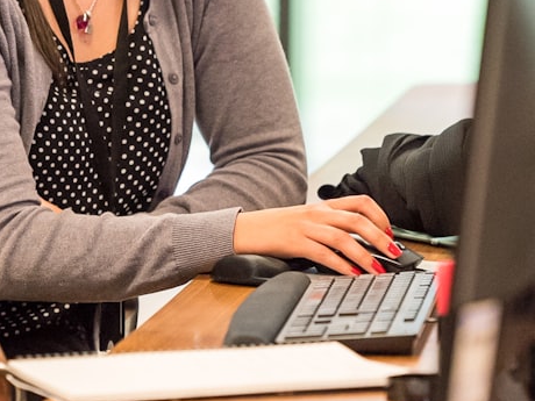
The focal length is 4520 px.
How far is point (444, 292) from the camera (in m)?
3.491
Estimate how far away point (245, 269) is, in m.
3.994
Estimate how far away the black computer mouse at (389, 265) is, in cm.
398.5
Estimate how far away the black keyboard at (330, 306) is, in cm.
380.9
